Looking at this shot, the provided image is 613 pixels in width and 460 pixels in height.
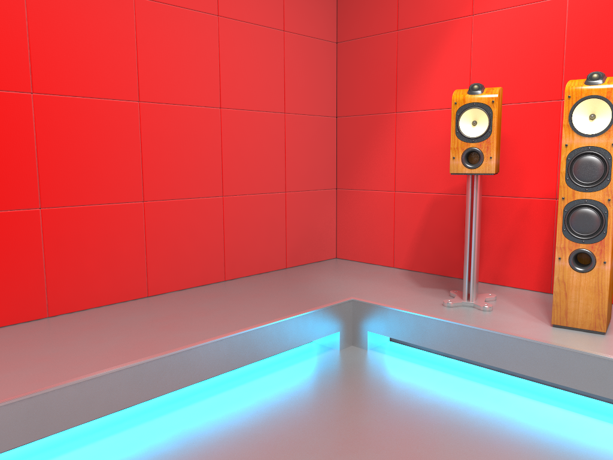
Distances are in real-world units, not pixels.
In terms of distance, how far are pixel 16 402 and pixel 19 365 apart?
0.99 feet

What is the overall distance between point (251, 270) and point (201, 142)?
84 centimetres

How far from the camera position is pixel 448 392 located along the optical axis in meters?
2.21

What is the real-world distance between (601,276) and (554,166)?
791 millimetres

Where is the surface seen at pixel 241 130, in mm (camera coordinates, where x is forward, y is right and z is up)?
(3124, -382, 586)

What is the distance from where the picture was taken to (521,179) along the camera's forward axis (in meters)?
2.85

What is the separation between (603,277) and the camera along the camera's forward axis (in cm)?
213

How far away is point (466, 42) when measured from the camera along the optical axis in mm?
2995

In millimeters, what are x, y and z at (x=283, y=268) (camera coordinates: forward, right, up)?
(3470, -151, -248)

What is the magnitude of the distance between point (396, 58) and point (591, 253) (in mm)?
1762

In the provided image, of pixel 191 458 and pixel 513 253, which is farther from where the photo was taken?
pixel 513 253

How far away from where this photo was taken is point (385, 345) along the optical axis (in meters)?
2.76

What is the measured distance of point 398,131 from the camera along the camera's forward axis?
3.37 meters

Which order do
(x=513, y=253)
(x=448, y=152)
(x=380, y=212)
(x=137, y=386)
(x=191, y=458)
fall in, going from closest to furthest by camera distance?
(x=191, y=458)
(x=137, y=386)
(x=513, y=253)
(x=448, y=152)
(x=380, y=212)

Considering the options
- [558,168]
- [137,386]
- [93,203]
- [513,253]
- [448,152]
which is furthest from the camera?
[448,152]

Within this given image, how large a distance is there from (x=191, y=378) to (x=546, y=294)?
6.13 ft

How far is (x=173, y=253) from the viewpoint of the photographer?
9.40ft

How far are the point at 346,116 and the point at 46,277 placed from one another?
7.07 feet

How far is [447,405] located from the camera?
209cm

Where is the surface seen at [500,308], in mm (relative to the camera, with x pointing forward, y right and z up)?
(2546, 929, -375)

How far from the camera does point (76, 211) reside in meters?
2.47

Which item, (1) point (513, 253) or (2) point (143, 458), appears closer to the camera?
(2) point (143, 458)

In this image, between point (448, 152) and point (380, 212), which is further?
point (380, 212)
